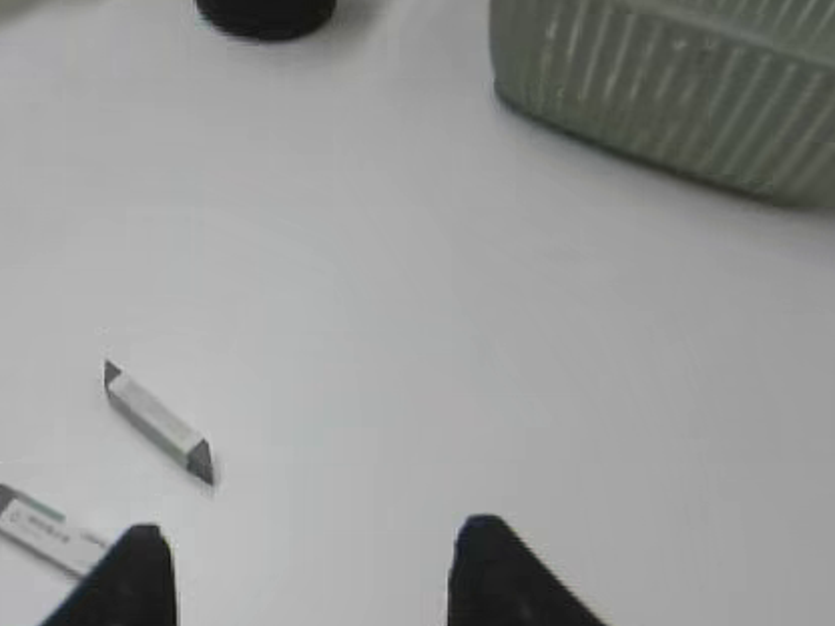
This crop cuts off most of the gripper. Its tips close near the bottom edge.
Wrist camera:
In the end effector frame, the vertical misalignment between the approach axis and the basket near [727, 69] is 1 in up.
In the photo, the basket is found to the right of the gripper.
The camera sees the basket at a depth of 16 in.
